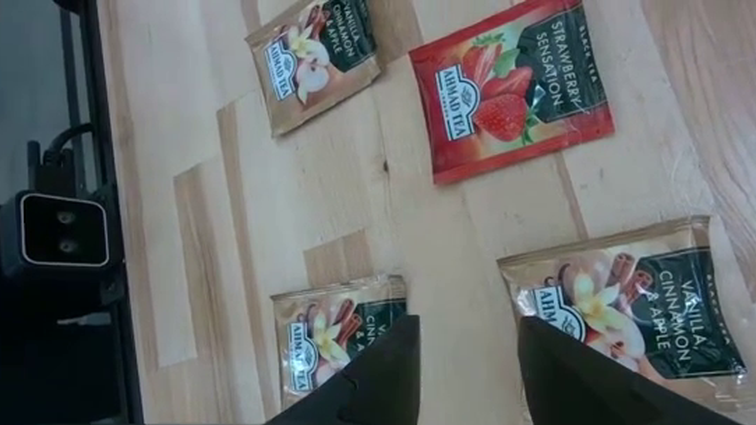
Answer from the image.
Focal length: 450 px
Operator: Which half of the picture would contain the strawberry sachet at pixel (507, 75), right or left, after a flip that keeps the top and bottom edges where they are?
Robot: Left.
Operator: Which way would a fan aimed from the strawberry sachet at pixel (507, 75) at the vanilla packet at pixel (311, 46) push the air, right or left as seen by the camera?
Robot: Left.
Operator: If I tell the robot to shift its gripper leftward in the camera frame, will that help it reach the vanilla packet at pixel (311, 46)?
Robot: Yes.
